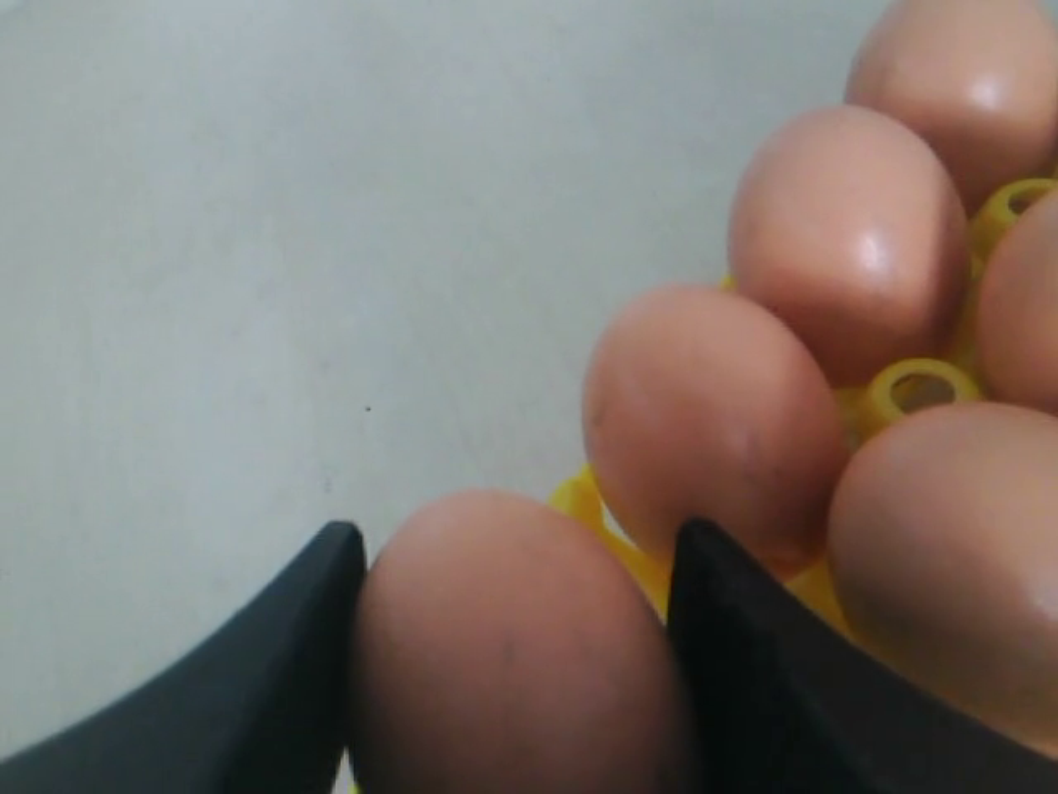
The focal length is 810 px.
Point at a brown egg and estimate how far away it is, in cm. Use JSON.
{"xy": [513, 654], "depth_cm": 9.3}
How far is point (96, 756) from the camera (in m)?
0.064
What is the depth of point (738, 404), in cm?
12.8
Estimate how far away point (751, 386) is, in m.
0.129
